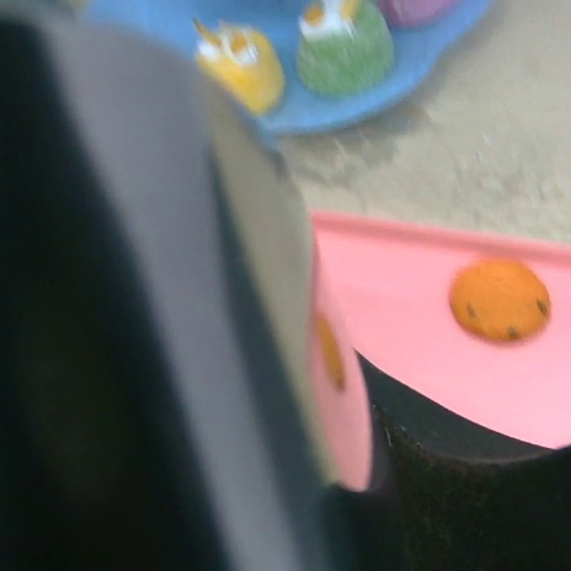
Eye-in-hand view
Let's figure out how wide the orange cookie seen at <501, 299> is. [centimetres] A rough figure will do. Approx. 4 centimetres.
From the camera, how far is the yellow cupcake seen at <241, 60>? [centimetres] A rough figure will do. Approx. 29 centimetres.
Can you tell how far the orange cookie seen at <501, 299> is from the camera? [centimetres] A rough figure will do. Approx. 25 centimetres.
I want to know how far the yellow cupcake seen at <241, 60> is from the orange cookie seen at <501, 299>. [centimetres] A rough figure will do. Approx. 18 centimetres.
